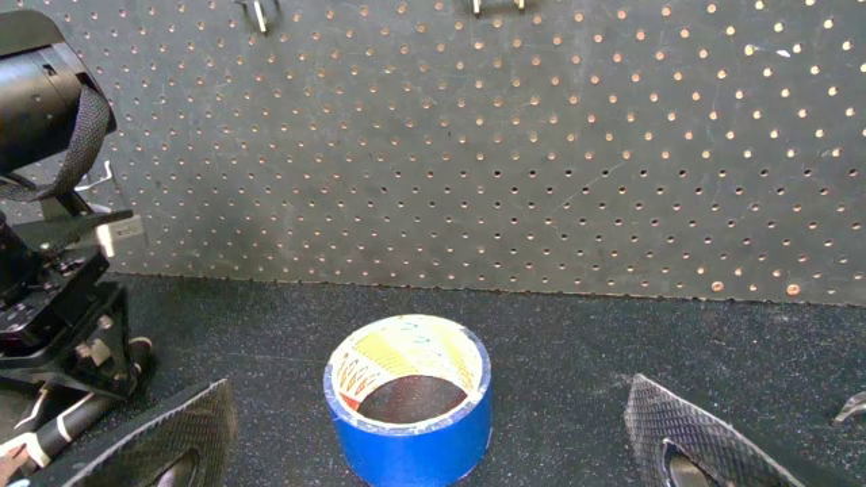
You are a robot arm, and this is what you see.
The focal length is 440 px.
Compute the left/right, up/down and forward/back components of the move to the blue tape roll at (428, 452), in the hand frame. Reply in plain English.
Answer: It needs 0.3 cm to the left, 11.3 cm down and 6.7 cm forward.
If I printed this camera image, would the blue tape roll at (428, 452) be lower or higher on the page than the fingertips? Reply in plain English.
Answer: The blue tape roll at (428, 452) is lower in the camera image.
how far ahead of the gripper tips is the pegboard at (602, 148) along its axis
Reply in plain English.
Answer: That'd be 23.4 cm.
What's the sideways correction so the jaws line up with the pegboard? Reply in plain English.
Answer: Should be 11.6 cm to the right.
